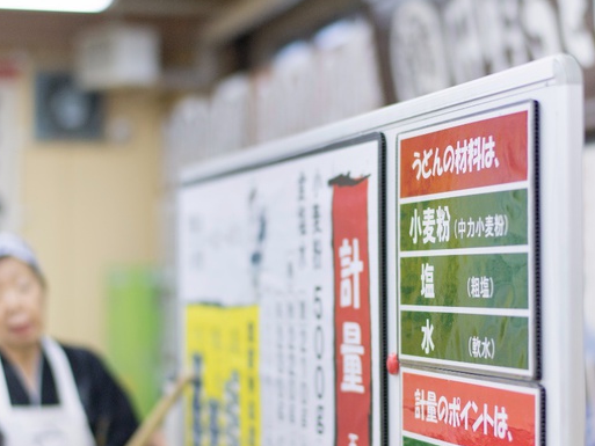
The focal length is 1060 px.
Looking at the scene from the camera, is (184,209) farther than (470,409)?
Yes

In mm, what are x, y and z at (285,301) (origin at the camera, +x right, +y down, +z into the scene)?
(-26, 181, 2430)

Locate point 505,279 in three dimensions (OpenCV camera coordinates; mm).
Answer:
(328, 90, 1659)

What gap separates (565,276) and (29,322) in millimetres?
1867

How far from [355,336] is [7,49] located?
240 inches

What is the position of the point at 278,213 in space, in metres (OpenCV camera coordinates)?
(-0.04, -0.02, 2.49)

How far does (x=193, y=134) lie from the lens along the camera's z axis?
22.9 feet

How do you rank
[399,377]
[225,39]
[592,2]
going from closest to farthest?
[399,377] < [592,2] < [225,39]

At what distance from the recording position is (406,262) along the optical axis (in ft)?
6.38

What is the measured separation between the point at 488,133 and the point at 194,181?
153 centimetres

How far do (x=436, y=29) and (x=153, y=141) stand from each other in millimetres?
4358

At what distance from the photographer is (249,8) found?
657cm

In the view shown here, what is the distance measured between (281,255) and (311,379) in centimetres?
32

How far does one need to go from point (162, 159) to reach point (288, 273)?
18.1 feet

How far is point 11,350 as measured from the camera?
304 cm

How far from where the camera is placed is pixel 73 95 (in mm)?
7713

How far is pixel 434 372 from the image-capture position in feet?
6.09

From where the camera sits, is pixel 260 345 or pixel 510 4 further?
pixel 510 4

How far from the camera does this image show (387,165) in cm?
203

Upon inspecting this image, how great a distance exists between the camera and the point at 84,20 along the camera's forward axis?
291 inches

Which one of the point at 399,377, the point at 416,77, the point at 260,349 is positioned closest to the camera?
the point at 399,377

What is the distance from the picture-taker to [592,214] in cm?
353

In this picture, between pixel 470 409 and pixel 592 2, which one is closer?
pixel 470 409
